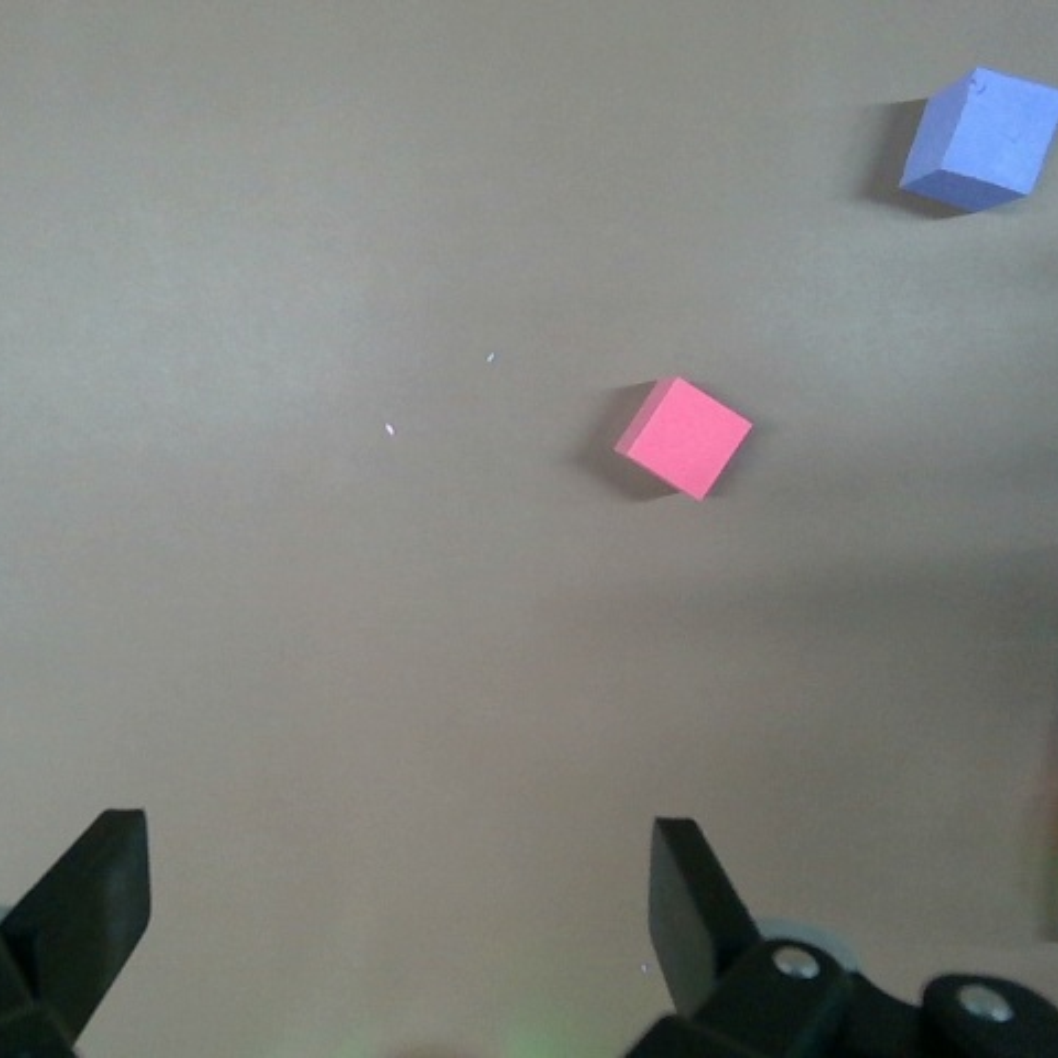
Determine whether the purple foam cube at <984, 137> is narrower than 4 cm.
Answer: no
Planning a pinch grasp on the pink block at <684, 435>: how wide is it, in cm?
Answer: Maybe 6.7 cm.
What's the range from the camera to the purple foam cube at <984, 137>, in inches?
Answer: I'd estimate 20.9 in.
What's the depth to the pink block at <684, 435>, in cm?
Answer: Maybe 55.8 cm.
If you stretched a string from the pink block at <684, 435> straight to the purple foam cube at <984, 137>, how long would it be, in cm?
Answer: Looks like 26.0 cm.
